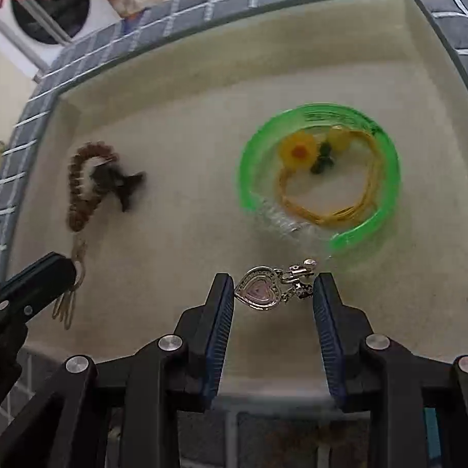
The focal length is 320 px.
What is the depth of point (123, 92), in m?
0.219
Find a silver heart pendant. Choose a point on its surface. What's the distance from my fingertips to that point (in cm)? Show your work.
Where the fingertips would meet: at (274, 291), depth: about 12.9 cm
Silver heart pendant: at (258, 290), depth: about 12.8 cm
Forward = object depth - fingertip depth = 12.8 - 12.9 = -0.1 cm
Right of the fingertips: about -0.6 cm
Down from the fingertips: about -0.1 cm
Distance = sqrt(forward^2 + right^2 + down^2) = sqrt((-0.1)^2 + (-0.6)^2 + (-0.1)^2) = 0.6 cm
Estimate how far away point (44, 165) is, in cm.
20.6
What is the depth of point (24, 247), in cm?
17.8
